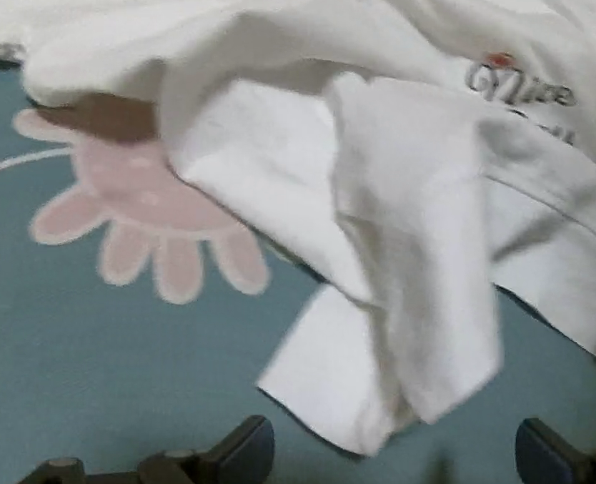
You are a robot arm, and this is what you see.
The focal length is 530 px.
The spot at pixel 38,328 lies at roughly 7.3 in from the camera.
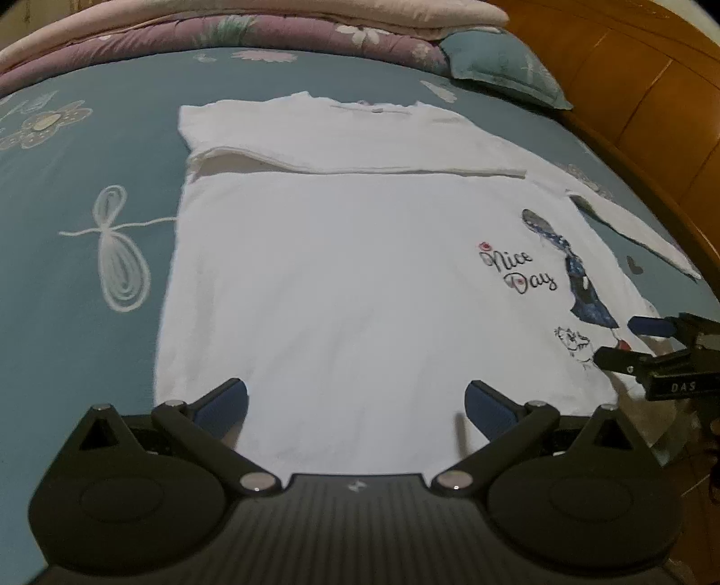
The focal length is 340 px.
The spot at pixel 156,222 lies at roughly 8.2 in from the camera.
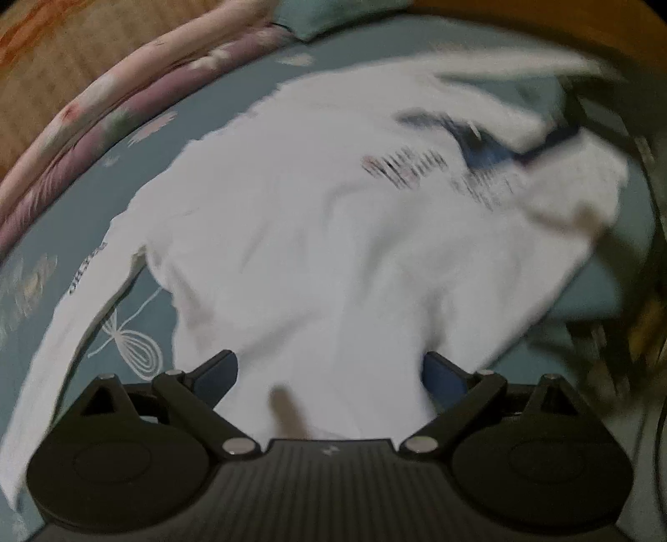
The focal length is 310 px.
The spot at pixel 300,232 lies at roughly 10.1 in from the camera.
